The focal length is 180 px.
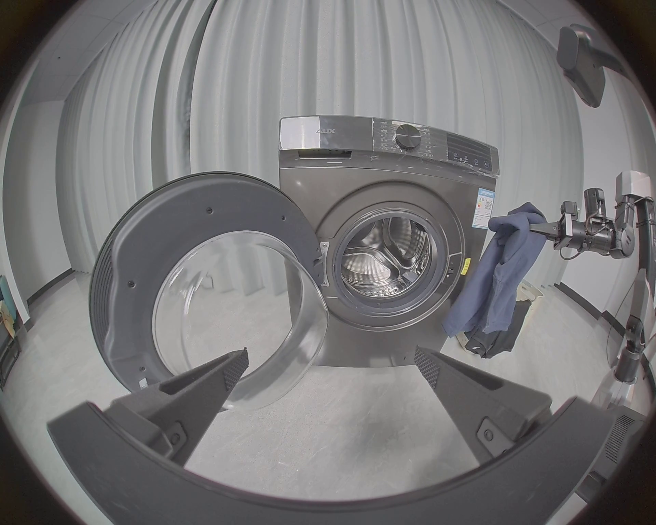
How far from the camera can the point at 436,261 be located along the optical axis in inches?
18.24

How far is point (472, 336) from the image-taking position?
575 millimetres

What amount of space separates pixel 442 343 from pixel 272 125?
4.103 ft

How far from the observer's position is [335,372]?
0.65 meters

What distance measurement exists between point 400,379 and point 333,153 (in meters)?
0.80

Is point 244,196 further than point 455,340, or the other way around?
point 455,340

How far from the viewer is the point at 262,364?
13.49 inches

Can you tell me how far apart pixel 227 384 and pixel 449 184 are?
1.723 ft

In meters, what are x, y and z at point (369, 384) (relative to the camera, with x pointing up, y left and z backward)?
(-0.472, -0.163, -0.590)

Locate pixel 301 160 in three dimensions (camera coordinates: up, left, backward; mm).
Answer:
(232, 60, -368)

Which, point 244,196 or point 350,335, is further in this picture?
point 350,335

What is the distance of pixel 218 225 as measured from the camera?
0.21 meters

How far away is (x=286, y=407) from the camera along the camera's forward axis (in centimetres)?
49.9

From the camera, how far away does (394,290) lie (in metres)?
0.61

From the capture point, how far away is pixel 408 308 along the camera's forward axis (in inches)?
20.45

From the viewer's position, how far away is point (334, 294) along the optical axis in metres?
0.52

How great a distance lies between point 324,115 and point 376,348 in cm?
72.2

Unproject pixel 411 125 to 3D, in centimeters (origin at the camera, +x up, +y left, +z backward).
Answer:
(30.4, -18.8, -31.3)

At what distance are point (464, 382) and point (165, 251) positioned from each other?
10.74 inches

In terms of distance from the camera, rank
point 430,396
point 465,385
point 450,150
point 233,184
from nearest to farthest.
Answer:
point 465,385 < point 233,184 < point 450,150 < point 430,396

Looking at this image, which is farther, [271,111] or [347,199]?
[271,111]

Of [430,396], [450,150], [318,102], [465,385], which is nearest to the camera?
[465,385]

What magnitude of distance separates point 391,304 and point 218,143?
43.84 inches
